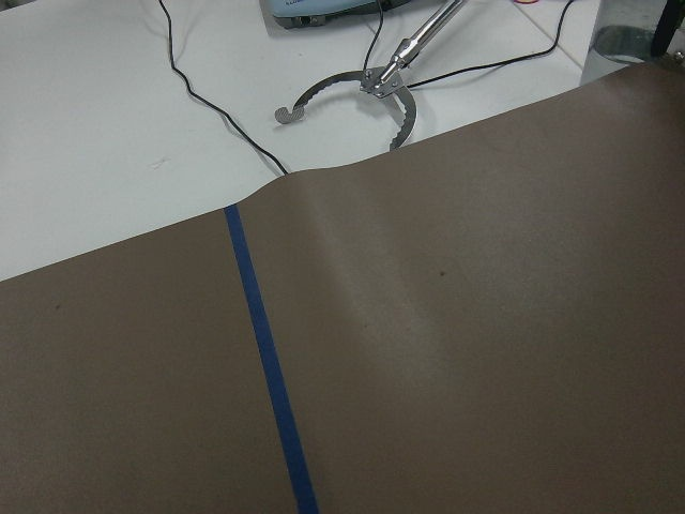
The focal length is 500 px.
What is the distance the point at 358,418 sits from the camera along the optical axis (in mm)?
276

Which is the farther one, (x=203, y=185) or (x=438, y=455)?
(x=203, y=185)

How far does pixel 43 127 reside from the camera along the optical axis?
2.062ft

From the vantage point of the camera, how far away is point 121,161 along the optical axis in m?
0.576

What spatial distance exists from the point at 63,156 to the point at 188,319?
1.279 feet

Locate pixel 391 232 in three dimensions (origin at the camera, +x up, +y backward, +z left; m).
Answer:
(0.019, -0.343, -0.033)

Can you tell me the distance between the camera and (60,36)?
747mm

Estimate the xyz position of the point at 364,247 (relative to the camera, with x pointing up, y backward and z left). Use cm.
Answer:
(0.8, -33.9, -1.5)

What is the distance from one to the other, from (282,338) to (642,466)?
0.669ft

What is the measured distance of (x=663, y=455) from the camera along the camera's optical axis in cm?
24.6

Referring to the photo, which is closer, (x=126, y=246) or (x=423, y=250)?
(x=423, y=250)

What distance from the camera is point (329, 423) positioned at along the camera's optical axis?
0.277 meters

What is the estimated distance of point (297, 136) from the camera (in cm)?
56.3

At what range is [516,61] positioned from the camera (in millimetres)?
588

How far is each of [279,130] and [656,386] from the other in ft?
1.462

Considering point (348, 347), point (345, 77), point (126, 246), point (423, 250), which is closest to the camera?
point (348, 347)

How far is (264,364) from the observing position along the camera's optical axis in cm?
30.1

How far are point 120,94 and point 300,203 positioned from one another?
16.56 inches

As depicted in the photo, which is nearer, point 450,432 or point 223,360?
point 450,432

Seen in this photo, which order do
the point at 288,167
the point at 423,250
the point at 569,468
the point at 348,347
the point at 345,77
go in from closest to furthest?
the point at 569,468 → the point at 348,347 → the point at 423,250 → the point at 288,167 → the point at 345,77

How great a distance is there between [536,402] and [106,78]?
2.186ft

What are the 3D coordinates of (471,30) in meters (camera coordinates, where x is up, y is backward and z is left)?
(0.291, -0.630, -0.163)

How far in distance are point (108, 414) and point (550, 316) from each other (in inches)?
10.62
